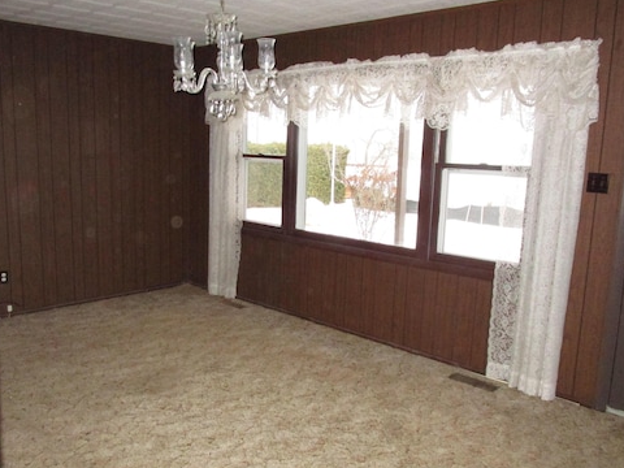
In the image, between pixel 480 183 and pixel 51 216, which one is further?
pixel 51 216

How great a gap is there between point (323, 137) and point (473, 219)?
152 cm

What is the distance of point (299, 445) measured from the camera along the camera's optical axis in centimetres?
284

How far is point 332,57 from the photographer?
14.9 feet

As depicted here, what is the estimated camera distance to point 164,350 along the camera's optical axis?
407cm

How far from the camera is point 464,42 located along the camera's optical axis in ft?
12.5

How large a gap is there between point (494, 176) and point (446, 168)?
13.7 inches

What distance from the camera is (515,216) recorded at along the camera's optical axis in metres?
3.64

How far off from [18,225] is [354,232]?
9.80 ft

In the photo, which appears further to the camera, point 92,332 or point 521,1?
point 92,332

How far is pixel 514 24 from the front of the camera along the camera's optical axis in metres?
3.58

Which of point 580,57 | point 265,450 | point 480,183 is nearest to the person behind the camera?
point 265,450

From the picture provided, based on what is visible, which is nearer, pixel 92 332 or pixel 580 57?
pixel 580 57

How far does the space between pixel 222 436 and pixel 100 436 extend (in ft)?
2.16

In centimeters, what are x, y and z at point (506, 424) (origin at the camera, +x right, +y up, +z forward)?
(112, -110, 317)

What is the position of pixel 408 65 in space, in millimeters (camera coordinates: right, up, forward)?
(706, 1236, 4022)

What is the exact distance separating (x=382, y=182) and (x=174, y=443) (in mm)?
2579

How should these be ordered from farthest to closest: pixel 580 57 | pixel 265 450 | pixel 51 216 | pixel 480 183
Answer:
pixel 51 216 → pixel 480 183 → pixel 580 57 → pixel 265 450

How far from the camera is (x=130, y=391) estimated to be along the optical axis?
3.34 m

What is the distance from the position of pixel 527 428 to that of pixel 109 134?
433 cm

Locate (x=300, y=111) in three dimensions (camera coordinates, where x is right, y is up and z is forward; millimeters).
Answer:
(-100, 1062, 4660)

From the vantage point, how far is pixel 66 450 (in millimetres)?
2656

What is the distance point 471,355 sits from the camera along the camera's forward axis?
3.95 meters
